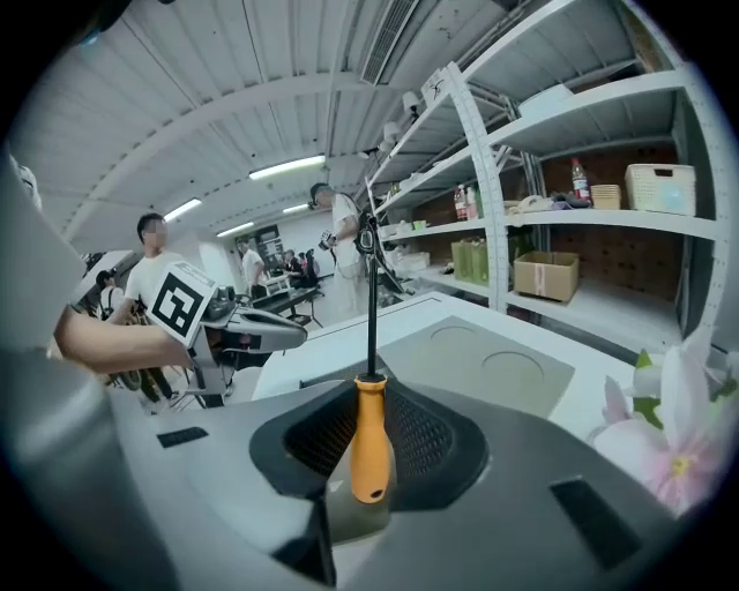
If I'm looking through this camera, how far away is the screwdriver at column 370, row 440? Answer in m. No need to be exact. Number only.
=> 0.10
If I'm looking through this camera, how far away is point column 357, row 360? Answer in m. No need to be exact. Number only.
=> 0.36
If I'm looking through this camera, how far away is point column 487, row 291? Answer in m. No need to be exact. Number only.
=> 0.96
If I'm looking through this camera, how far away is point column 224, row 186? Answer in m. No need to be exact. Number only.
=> 2.46
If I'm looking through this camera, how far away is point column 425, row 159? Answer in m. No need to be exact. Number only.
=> 1.69
